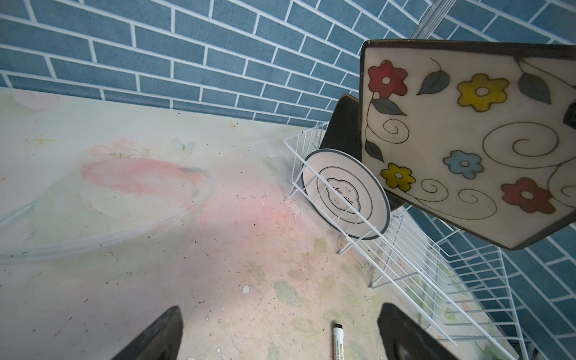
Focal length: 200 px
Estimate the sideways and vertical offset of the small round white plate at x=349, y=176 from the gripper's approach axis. Shift 11.8 centimetres right and 3.5 centimetres down.
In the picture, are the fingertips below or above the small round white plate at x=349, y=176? In the picture, the fingertips are below the small round white plate at x=349, y=176.
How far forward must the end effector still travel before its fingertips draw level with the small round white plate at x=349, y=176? Roughly 24.8 centimetres ahead of the tips.
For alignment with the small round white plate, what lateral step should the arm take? That's 11.8 centimetres right.
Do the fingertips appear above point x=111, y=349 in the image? Yes.
